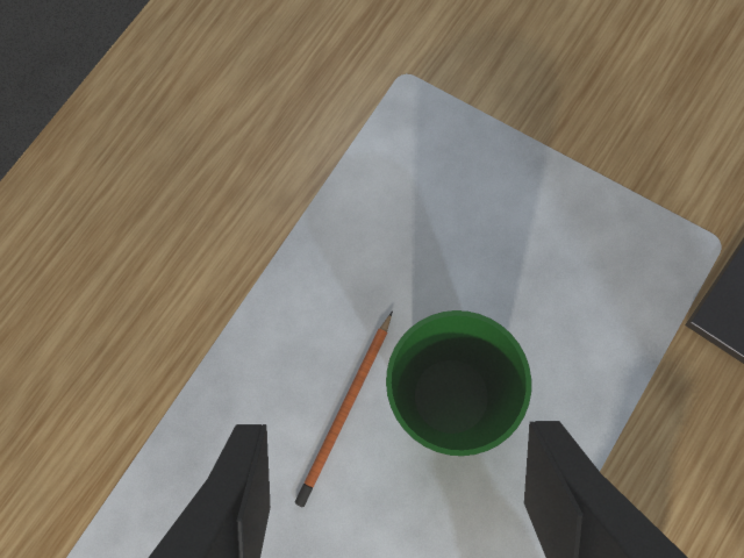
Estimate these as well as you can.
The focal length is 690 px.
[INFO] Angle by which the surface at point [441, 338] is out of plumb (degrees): 7°
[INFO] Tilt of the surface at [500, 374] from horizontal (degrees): 83°
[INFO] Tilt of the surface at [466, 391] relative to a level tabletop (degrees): 0°
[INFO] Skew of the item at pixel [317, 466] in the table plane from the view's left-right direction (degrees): 64°
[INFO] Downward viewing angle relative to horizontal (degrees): 75°
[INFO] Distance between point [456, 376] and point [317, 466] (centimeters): 11.0 centimetres
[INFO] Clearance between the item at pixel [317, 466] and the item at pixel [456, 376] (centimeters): 2.9 centimetres
